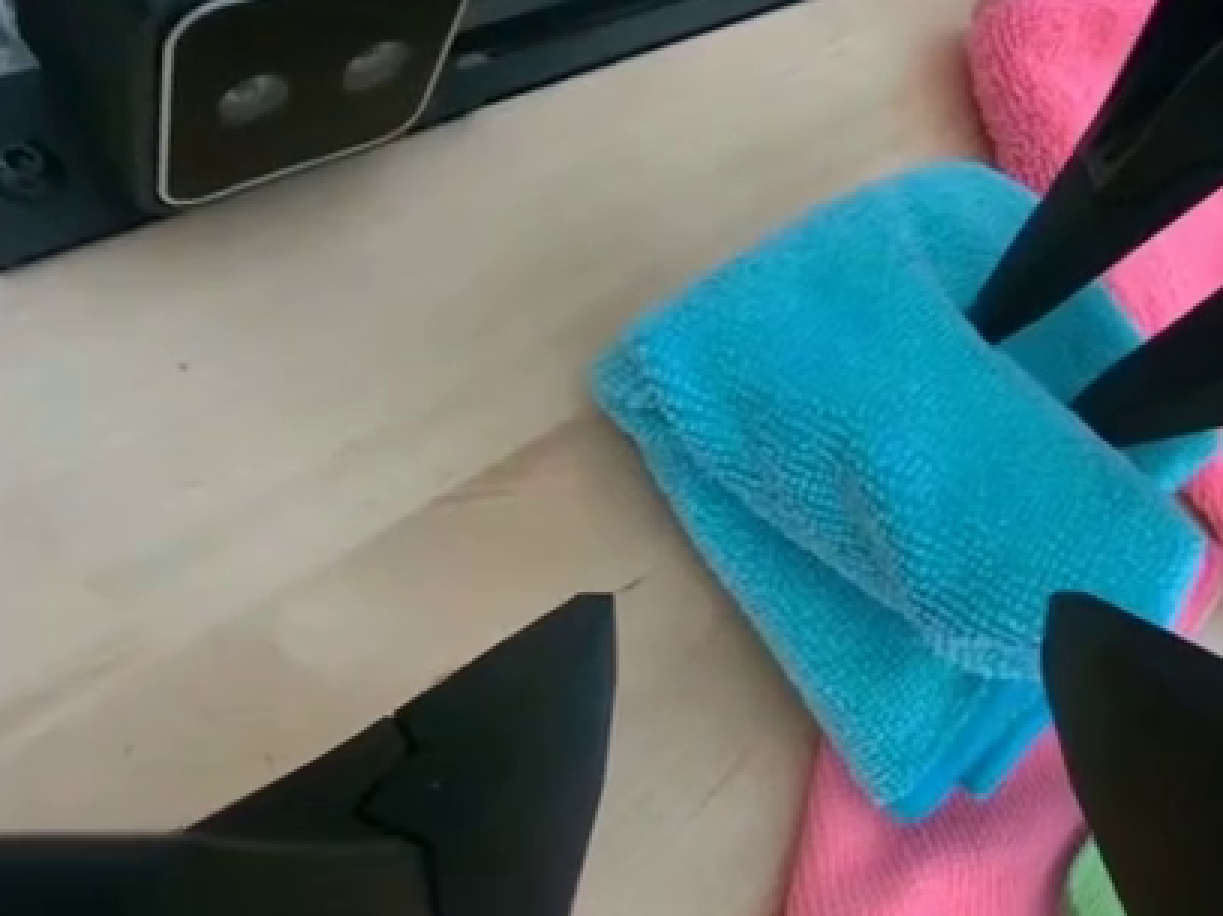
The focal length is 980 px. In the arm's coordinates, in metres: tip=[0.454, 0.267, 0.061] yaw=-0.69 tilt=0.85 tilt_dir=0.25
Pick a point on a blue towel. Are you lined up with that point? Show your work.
Blue towel: at (896, 473)
Going straight down, the gripper lands at: (577, 671)
Error right in the picture ≈ 0.030 m
Error up in the picture ≈ 0.028 m
Picture right, in the arm's axes = (cos(yaw), sin(yaw)) = (cos(-0.69), sin(-0.69)) = (0.771, -0.637)
Picture up, in the arm's axes = (-sin(yaw), cos(yaw)) = (0.637, 0.771)
Move = error right × picture right + error up × picture up = 0.030 × (0.771, -0.637) + 0.028 × (0.637, 0.771) = (0.041, 0.002) m
Goal = tip + move = (0.454, 0.267) + (0.041, 0.002) = (0.495, 0.269) m
Distance to move = √(0.041² + 0.002²) = 0.041 m
Lined up (within 0.02 m)? 0.041 ≥ 0.02, so no
